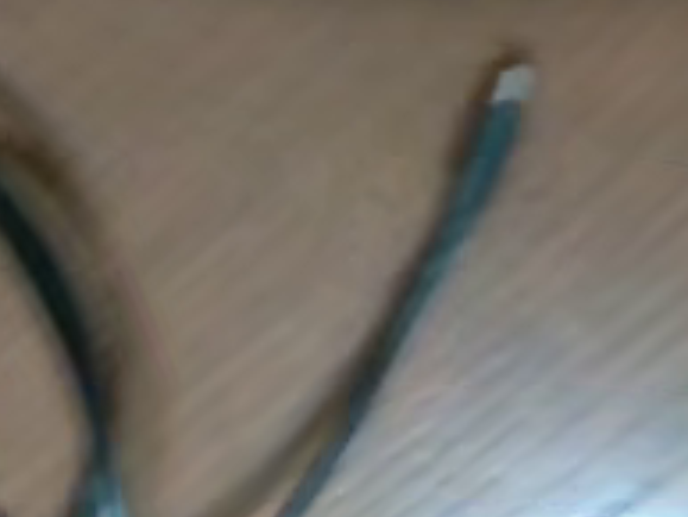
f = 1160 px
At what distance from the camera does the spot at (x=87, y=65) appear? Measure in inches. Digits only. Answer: 9.2
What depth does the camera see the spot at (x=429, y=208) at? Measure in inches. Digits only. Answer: 8.8
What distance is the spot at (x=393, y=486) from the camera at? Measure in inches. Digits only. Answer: 9.1
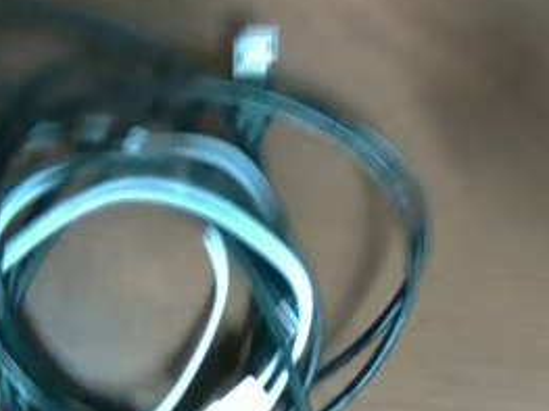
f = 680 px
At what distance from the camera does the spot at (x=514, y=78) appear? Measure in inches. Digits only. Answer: 12.1
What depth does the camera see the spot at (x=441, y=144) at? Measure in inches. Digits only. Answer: 11.2
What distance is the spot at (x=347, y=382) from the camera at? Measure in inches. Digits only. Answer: 10.2
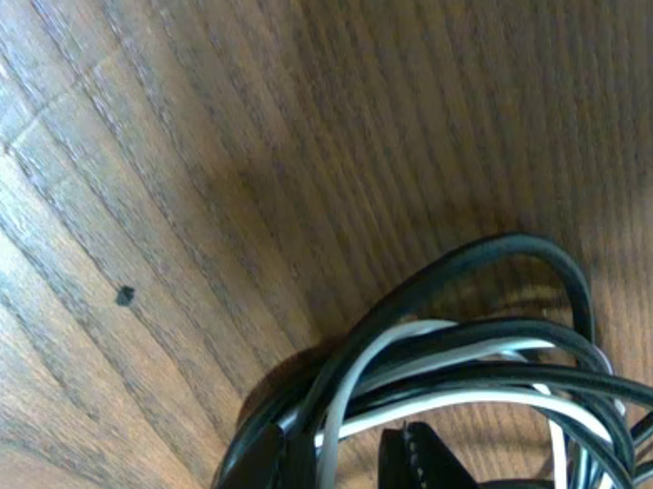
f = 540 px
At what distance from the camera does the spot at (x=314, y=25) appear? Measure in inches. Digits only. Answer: 3.4
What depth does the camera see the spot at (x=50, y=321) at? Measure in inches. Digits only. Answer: 3.8
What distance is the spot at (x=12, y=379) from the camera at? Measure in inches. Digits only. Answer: 3.9
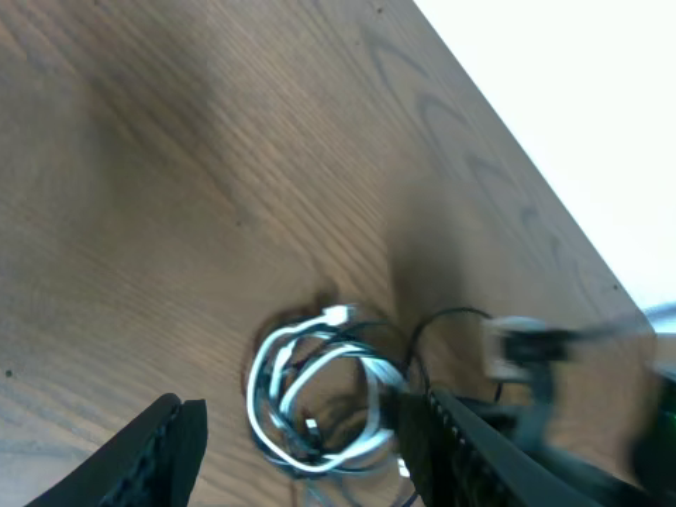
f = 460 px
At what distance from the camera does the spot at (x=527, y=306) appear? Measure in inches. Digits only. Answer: 24.7
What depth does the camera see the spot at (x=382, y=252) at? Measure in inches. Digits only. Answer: 17.4
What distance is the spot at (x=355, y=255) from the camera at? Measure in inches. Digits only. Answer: 16.5
